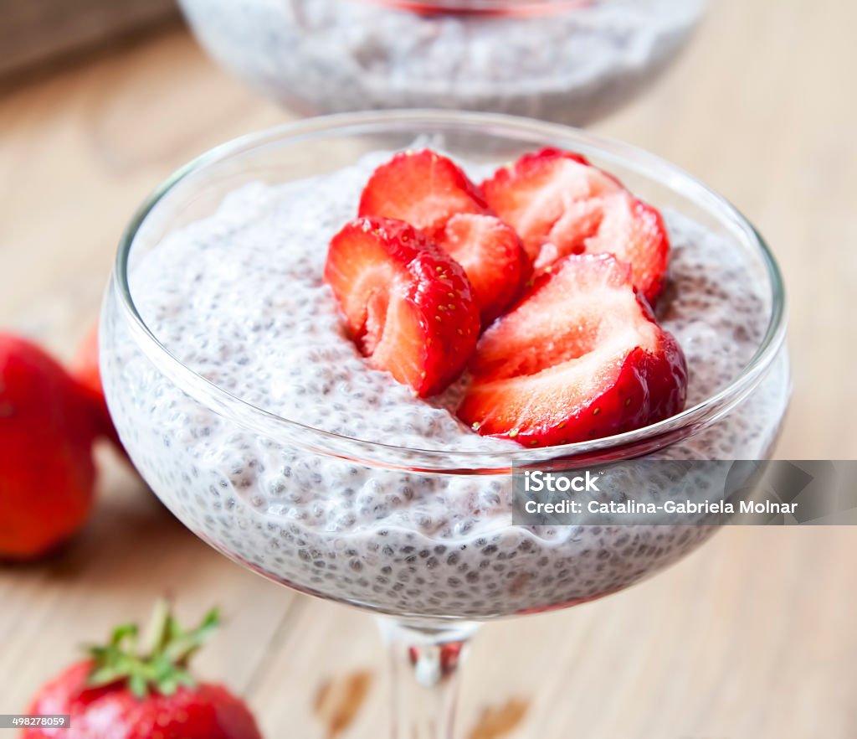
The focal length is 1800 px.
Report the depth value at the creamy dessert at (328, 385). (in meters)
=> About 0.231m
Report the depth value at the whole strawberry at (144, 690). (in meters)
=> About 0.282m
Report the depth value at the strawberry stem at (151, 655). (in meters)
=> About 0.291m
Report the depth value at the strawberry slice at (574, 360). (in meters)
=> About 0.235m
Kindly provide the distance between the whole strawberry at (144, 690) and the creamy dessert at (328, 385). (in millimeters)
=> About 77mm
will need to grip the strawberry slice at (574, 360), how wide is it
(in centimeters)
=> About 2.8cm
